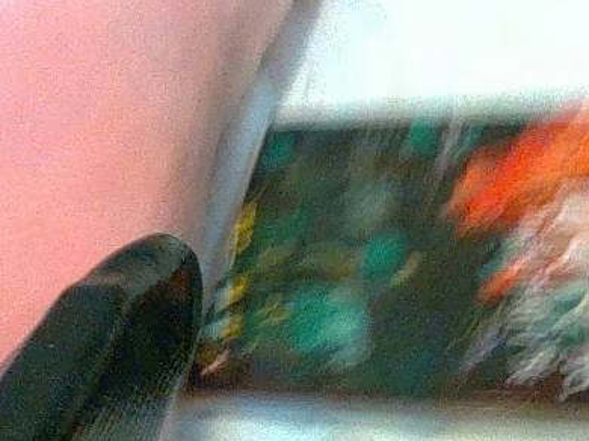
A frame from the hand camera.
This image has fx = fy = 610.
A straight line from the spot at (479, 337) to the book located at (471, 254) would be 33 mm long.
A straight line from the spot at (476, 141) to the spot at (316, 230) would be 79 mm long.
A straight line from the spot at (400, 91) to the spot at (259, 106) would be 72 mm long.
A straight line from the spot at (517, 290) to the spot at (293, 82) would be 181 mm long.
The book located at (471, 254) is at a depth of 217 mm.
